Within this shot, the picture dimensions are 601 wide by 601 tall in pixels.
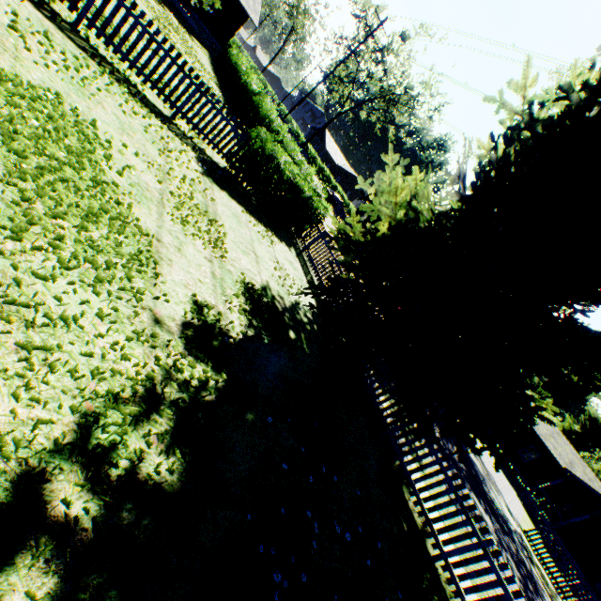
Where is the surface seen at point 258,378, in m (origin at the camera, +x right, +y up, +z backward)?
(-0.68, -1.27, -4.86)

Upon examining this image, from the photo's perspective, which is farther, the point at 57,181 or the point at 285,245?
the point at 285,245

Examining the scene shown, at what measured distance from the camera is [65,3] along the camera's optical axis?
23.0 ft

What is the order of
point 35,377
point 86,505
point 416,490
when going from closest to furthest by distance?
1. point 86,505
2. point 35,377
3. point 416,490

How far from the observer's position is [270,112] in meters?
16.4

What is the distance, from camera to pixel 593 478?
29484 millimetres

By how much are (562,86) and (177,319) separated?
8018 mm

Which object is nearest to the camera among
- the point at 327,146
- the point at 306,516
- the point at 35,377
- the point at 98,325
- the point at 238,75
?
the point at 35,377

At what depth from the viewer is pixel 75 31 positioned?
6641 mm

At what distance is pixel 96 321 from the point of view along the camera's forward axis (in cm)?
311

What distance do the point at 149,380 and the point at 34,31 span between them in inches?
266

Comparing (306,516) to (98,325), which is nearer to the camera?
(98,325)

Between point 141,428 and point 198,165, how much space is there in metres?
7.38

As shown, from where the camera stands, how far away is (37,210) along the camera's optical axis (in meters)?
3.26

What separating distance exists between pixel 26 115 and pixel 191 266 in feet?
9.09

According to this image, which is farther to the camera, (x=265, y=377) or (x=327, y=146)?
(x=327, y=146)

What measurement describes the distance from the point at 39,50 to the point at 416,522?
11505mm

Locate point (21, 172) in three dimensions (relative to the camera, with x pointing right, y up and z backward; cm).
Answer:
(-311, 143, -334)

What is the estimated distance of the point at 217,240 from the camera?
6.45 m

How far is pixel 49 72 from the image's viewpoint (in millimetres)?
4973

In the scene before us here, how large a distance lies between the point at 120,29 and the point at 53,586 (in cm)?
1002

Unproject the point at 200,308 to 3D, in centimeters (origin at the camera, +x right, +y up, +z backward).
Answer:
(-155, -12, -467)

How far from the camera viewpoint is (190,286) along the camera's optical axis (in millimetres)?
4773
